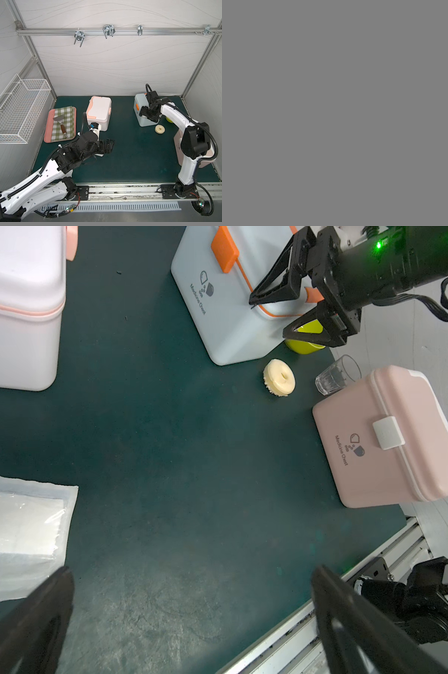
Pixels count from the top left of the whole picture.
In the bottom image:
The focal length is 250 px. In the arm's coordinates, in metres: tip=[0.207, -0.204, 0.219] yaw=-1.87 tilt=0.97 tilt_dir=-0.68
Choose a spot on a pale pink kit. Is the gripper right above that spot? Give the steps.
Pale pink kit: pixel (388, 443)
Where the gripper would land: (98, 567)
Gap right in the picture ≈ 0.404 m
Gap up in the picture ≈ 0.165 m
Picture right, in the arm's axes = (cos(yaw), sin(yaw)) = (cos(-1.87), sin(-1.87)) = (-0.295, -0.956)
Picture up, in the arm's axes = (-sin(yaw), cos(yaw)) = (0.956, -0.295)
Move = gap right * picture right + gap up * picture up = 0.404 * (-0.295, -0.956) + 0.165 * (0.956, -0.295) = (0.039, -0.435) m
Target = tip + move = (0.207, -0.204) + (0.039, -0.435) = (0.246, -0.639) m
Distance to move = sqrt(0.039^2 + (-0.435)^2) = 0.437 m
Lined up (within 0.02 m)? 0.437 >= 0.02, so no
